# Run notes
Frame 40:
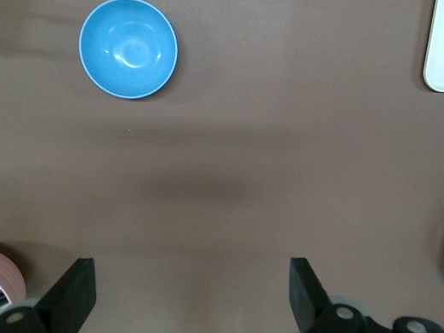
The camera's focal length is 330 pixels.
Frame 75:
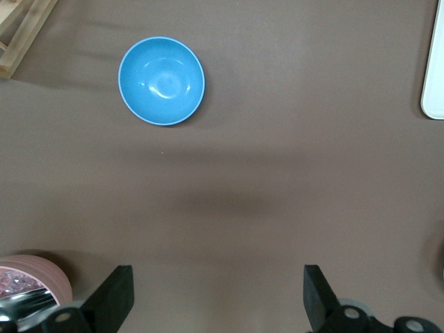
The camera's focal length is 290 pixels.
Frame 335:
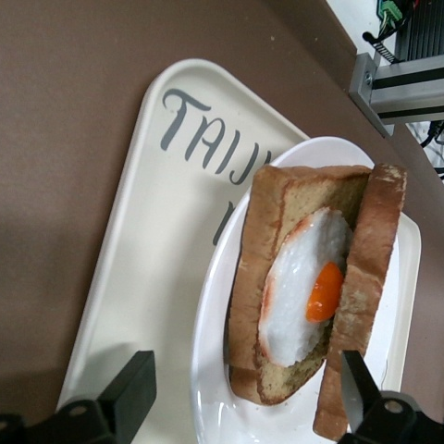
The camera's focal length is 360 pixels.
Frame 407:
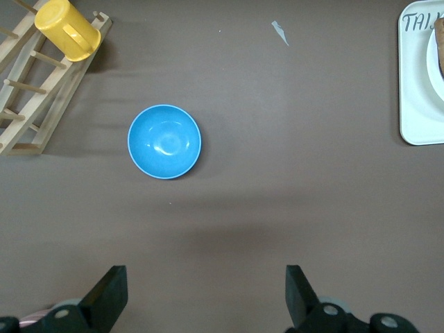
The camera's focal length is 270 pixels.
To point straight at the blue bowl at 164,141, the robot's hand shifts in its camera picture up.
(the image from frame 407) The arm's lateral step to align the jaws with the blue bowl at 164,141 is 10.8 cm to the left.
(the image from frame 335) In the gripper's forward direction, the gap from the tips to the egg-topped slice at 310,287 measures 2.1 cm.
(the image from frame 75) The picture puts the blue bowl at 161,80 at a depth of 49.2 cm.
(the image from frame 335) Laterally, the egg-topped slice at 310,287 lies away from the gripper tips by 3.0 cm to the right.
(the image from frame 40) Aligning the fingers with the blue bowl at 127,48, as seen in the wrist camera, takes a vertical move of 17.1 cm up.
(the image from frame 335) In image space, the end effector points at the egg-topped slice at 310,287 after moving up.
